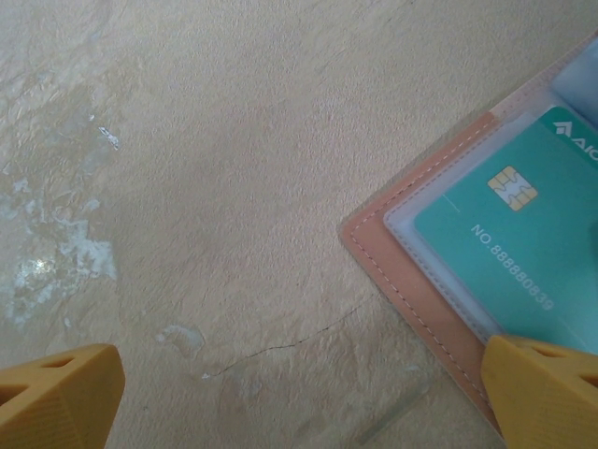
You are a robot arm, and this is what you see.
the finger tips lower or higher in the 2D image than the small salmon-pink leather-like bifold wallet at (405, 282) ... lower
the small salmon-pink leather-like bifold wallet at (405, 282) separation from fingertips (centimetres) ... 3.7
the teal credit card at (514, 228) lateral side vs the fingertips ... right
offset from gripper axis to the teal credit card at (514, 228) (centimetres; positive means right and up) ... 5.8, 2.8
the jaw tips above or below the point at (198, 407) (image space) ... above
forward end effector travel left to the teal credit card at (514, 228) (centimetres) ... 1.7
